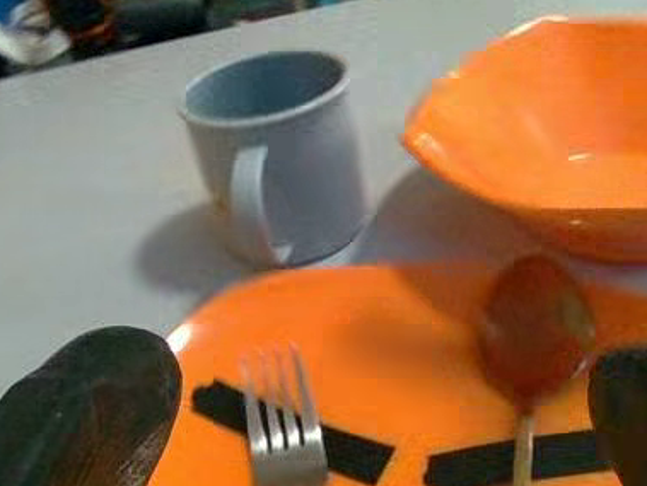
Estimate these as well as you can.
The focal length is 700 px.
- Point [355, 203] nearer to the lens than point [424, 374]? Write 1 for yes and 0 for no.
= 0
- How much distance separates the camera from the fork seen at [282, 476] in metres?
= 0.23
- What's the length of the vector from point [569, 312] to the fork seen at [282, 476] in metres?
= 0.12
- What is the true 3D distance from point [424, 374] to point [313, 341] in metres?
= 0.05
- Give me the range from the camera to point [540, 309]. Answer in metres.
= 0.26
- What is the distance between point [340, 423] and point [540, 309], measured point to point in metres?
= 0.09
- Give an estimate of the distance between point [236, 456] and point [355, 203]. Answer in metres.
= 0.15
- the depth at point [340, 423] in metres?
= 0.25
